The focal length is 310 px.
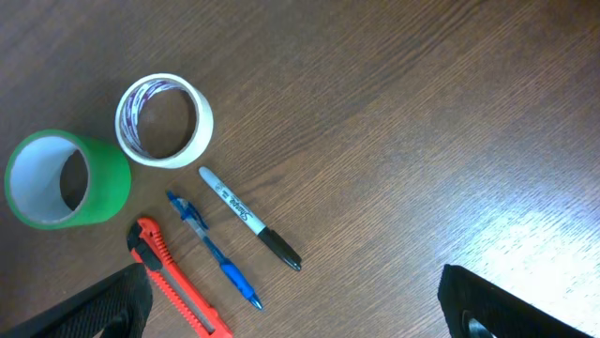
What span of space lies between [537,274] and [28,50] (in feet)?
1.872

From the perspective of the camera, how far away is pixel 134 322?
0.086 meters

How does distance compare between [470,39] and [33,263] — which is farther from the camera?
[33,263]

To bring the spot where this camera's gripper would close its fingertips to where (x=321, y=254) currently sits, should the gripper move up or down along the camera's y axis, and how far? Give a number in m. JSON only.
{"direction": "down", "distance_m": 0.047}

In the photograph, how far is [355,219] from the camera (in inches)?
11.30

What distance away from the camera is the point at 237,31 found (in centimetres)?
31.5

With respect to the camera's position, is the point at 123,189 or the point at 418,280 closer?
the point at 418,280

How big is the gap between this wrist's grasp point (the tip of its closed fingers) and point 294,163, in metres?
0.206

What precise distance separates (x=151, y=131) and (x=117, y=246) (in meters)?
0.123

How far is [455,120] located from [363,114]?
0.085m

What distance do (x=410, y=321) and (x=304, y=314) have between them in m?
0.097

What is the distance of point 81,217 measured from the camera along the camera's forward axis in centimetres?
27.0

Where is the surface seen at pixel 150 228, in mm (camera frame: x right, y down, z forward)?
(-145, 60, 300)

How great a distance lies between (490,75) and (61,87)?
0.446 m

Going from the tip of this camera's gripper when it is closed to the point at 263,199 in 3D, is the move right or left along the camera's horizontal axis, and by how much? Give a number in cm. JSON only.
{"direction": "left", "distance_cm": 3.2}

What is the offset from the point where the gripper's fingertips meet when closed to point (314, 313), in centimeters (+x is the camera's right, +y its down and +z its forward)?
(1.6, 10.1, 19.0)

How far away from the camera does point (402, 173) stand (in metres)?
0.286

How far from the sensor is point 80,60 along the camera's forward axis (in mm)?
333

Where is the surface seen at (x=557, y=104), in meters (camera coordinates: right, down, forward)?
(0.238, -0.058, 0.275)

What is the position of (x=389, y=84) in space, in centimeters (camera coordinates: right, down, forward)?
(8.9, -8.1, 29.3)

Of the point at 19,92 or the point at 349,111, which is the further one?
the point at 19,92

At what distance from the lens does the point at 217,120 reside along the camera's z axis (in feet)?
1.014

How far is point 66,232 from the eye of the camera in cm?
31.9

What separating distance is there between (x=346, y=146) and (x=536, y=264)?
0.649 feet

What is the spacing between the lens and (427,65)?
0.953ft
